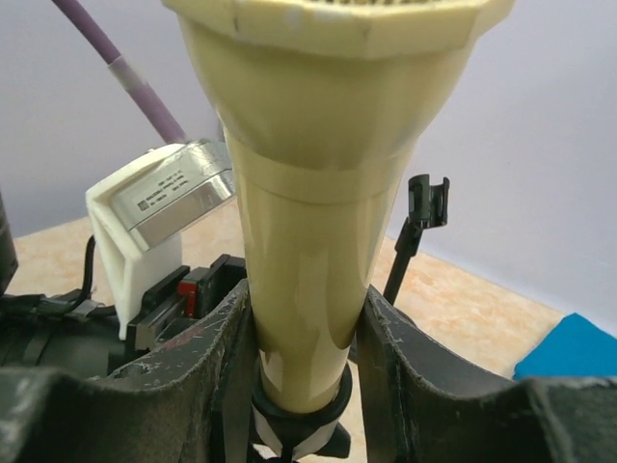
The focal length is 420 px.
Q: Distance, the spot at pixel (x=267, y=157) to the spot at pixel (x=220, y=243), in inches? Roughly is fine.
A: 23in or so.
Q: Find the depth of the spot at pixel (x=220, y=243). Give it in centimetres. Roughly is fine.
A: Roughly 63cm from the viewpoint.
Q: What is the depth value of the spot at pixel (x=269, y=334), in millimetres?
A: It's about 119mm away.
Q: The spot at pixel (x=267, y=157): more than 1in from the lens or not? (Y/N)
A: Y
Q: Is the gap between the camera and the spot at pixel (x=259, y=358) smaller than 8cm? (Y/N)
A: N
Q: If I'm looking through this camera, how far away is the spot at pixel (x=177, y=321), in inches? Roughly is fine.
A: 7in.
